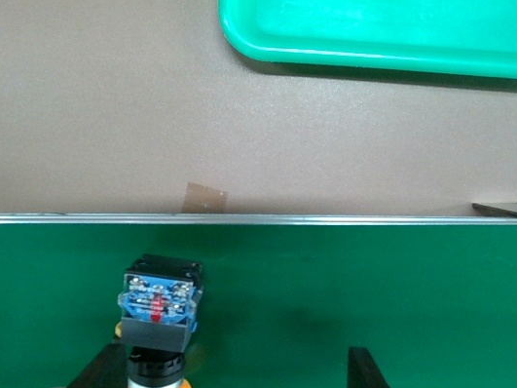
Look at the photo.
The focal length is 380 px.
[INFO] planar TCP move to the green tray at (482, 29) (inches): 6 right / 7 up
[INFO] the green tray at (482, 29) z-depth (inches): 10
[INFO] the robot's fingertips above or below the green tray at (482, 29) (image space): below
